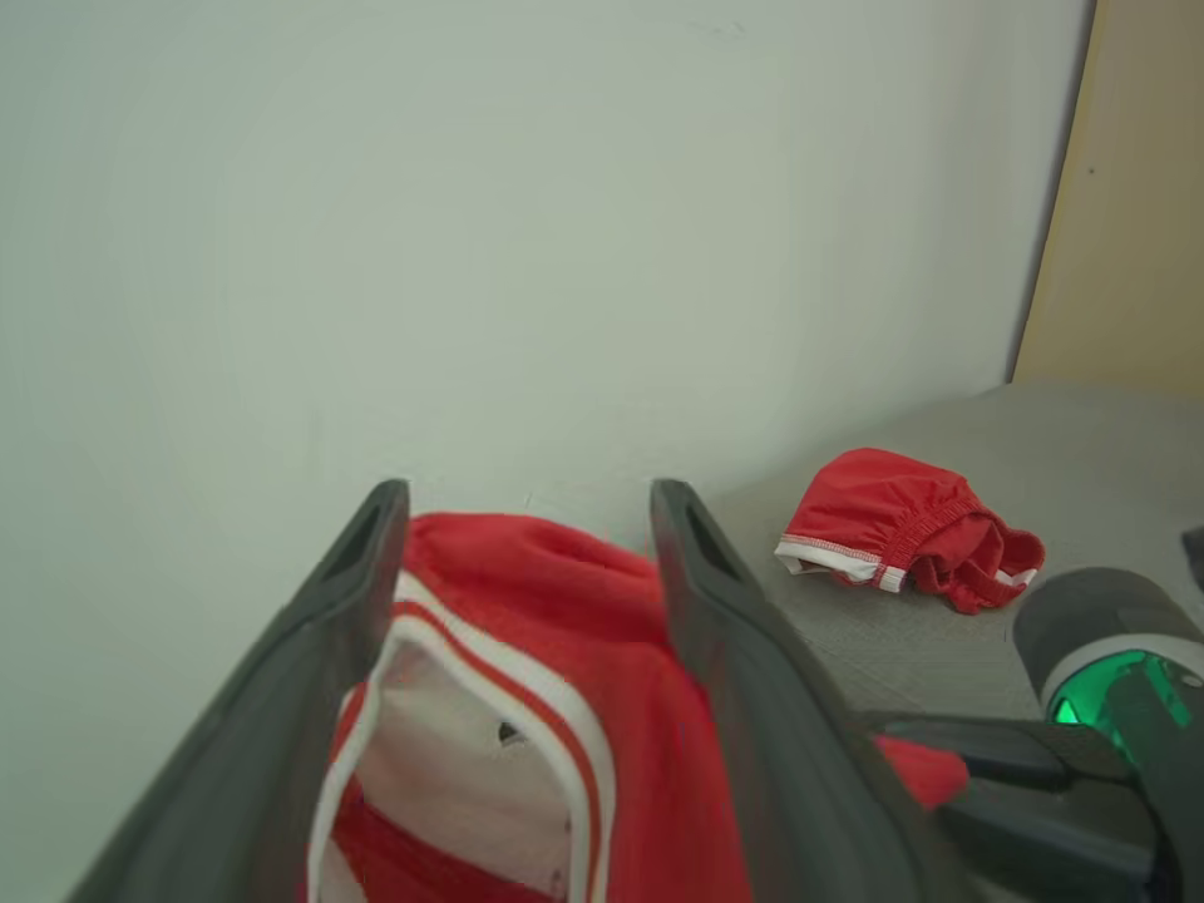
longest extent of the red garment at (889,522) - 20 centimeters.
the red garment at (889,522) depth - 48 centimeters.
